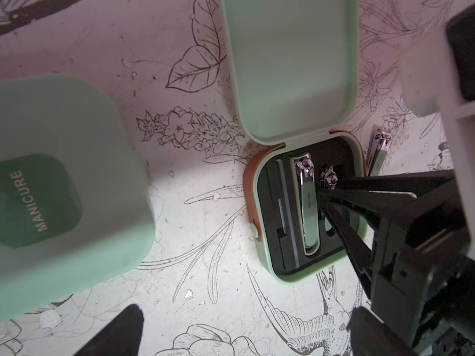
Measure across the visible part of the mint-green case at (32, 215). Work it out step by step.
True size ≈ 10.8 cm
Edge pixels: (16, 79), (44, 304)
Size in the image = √((44 − 16)² + (304 − 79)²) = 227 px
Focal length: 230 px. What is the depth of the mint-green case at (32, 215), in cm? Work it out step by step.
Depth = focal length × true size ÷ size in the image = 230 × 10.8 ÷ 227 = 10.9 cm
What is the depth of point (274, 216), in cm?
18.9
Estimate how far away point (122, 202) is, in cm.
13.4
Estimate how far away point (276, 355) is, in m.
0.225
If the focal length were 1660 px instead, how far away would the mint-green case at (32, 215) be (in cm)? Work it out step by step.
Depth = focal length × true size ÷ size in the image = 1660 × 10.8 ÷ 227 = 79.0 cm
